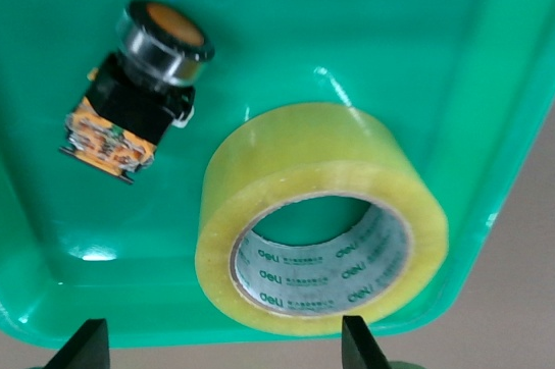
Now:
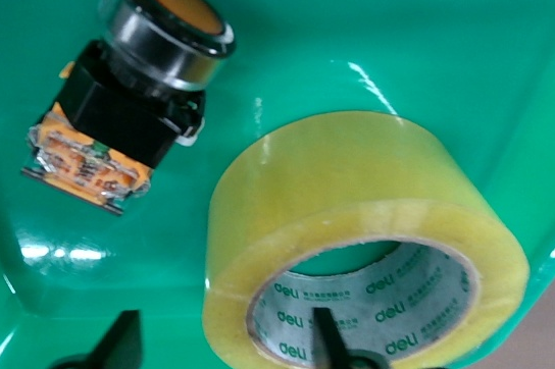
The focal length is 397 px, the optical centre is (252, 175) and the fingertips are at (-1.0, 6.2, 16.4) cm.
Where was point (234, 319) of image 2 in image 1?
[220, 265]
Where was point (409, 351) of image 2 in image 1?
[367, 298]
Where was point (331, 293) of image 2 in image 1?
[306, 258]
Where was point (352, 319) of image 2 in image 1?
[323, 278]
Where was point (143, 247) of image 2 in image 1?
[150, 220]
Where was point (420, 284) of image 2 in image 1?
[376, 245]
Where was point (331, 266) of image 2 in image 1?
[306, 236]
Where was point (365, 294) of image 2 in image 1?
[335, 258]
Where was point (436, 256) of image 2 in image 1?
[385, 220]
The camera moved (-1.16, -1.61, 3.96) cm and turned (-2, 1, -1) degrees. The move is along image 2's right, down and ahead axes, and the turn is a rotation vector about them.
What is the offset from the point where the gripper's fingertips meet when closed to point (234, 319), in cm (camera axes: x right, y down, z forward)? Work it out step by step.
Same point in image 1: (220, 265)
Lens distortion: small
Without the rotation = (220, 265) rotated by (2, -1, 1) degrees = (212, 250)
Shift in y = 250 - 319 = -69 px
Pixels from centre = 250 - 175 = 75 px
Depth = (focal length × move down - pixels from centre × move ahead) / shift = (397 × (-1.61) - 75 × 3.96) / (-69) = (-639.17 - 297) / (-69) = -936.17 / (-69) = 13.6 cm
Right of the camera = (x - centre x) × depth / focal length = (234 - 252) × 13.6 / 397 = -0.6 cm
Down from the camera = (y - centre y) × depth / focal length = (319 - 175) × 13.6 / 397 = 4.9 cm
From the fingertips = (right, down, depth) - fingertips = (-0.6, 4.9, 13.6) - (-1.0, 6.2, 16.4) = (0.4, -1.3, -2.8) cm
Would the fingertips close on that exact spot? maybe
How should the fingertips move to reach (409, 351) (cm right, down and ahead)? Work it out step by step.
Same point in image 1: (367, 298)
Lens distortion: small
Without the rotation = (367, 298) rotated by (2, -1, 1) degrees = (356, 284)
Shift in y = 284 - 351 = -67 px
Pixels from centre = 284 - 175 = 109 px
Depth = (focal length × move down - pixels from centre × move ahead) / shift = (397 × (-1.61) - 109 × 3.96) / (-67) = (-639.17 - 431.64) / (-67) = -1070.81 / (-67) = 16.0 cm
Right of the camera = (x - centre x) × depth / focal length = (409 - 252) × 16.0 / 397 = 6.3 cm
Down from the camera = (y - centre y) × depth / focal length = (351 - 175) × 16.0 / 397 = 7.1 cm
From the fingertips = (right, down, depth) - fingertips = (6.3, 7.1, 16.0) - (-1.0, 6.2, 16.4) = (7.3, 0.9, -0.4) cm
Would the fingertips close on that exact spot? no
